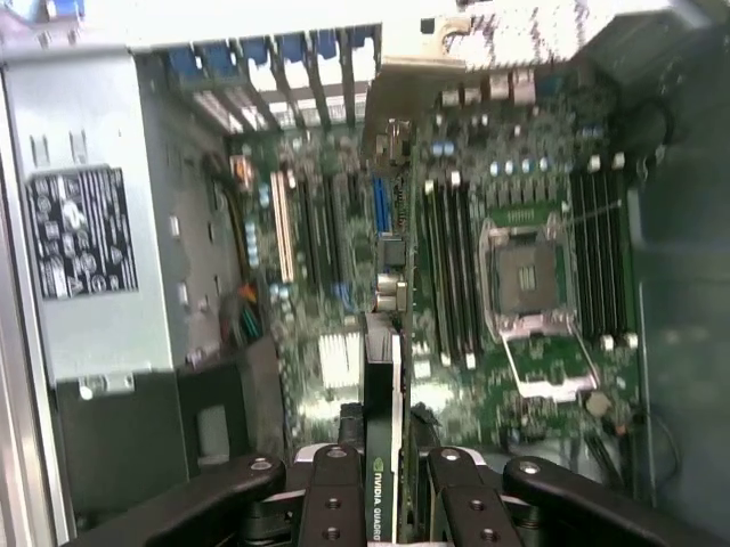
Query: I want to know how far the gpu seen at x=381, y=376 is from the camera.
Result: about 13.4 cm
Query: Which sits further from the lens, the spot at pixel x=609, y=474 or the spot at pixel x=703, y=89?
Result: the spot at pixel x=609, y=474
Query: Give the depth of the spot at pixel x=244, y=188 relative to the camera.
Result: about 36.8 cm
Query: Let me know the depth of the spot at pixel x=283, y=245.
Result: about 36.3 cm
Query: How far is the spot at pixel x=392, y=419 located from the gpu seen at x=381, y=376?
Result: about 1.3 cm
